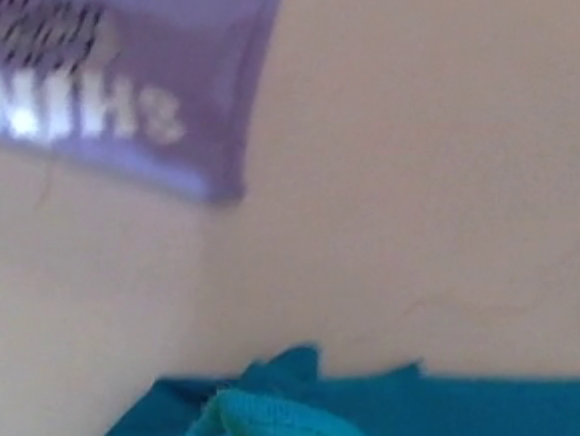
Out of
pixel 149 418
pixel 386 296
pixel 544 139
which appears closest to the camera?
pixel 149 418

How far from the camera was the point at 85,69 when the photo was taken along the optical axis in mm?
399

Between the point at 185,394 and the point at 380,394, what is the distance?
0.343 ft

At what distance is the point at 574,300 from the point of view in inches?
19.49

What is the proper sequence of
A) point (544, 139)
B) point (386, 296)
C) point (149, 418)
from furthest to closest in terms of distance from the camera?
point (544, 139), point (386, 296), point (149, 418)

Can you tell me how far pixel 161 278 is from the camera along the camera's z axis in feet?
1.370

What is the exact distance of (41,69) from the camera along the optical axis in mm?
390

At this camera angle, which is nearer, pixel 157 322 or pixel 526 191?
pixel 157 322

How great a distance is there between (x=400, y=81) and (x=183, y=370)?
0.746 feet

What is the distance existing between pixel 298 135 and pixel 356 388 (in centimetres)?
14.9

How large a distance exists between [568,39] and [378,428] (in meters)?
0.315

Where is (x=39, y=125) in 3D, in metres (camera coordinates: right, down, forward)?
(-0.127, -0.047, 0.394)

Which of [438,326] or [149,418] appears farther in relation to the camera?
[438,326]

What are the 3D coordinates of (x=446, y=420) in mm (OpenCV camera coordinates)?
(84, 110, 431)

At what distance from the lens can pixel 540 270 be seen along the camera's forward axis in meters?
0.494

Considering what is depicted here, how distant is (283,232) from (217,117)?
2.92 inches

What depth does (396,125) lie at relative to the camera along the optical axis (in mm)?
491

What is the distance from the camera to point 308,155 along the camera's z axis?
1.529 feet

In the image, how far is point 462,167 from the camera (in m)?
0.497

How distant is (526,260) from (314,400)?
0.571ft

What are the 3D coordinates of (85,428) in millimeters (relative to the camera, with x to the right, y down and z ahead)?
(-100, 103, 384)

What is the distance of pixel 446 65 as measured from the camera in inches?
20.35
